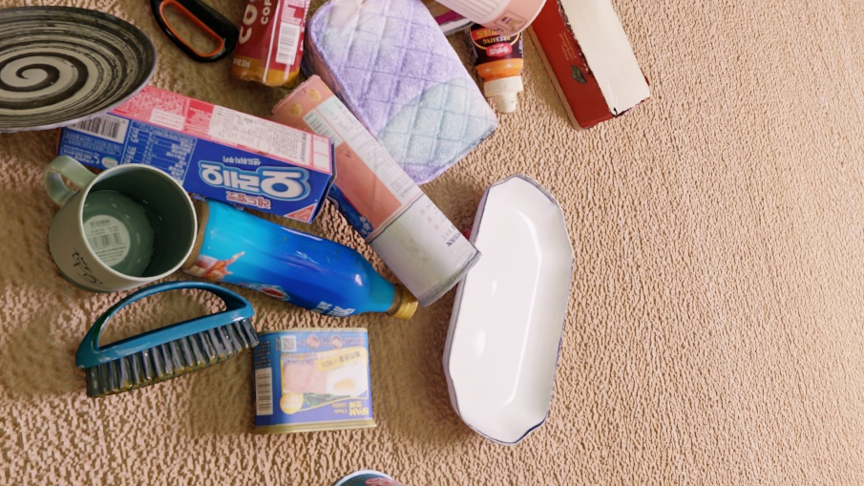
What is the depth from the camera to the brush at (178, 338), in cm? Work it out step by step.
Edge pixels: (76, 365), (253, 308)
True size across the view ~ 14.4 cm
Size in pixels = sqrt((253 - 76)**2 + (365 - 308)**2) = 186 px
Focal length ~ 880 px
Depth = focal length * true size / size in pixels = 880 * 14.4 / 186 = 68.1 cm
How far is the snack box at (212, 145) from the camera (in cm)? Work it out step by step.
Edge pixels: (63, 129), (325, 198)
True size across the view ~ 21.3 cm
Size in pixels = sqrt((325 - 63)**2 + (198 - 129)**2) = 271 px
Depth = focal length * true size / size in pixels = 880 * 21.3 / 271 = 69.2 cm
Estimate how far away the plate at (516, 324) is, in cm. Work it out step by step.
Edge pixels: (536, 181), (486, 438)
True size across the view ~ 25.7 cm
Size in pixels = sqrt((536 - 486)**2 + (438 - 181)**2) = 262 px
Depth = focal length * true size / size in pixels = 880 * 25.7 / 262 = 86.3 cm
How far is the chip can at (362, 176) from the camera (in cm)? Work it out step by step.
Edge pixels: (284, 97), (456, 285)
True size across the view ~ 22.2 cm
Size in pixels = sqrt((456 - 284)**2 + (285 - 97)**2) = 255 px
Depth = focal length * true size / size in pixels = 880 * 22.2 / 255 = 76.6 cm
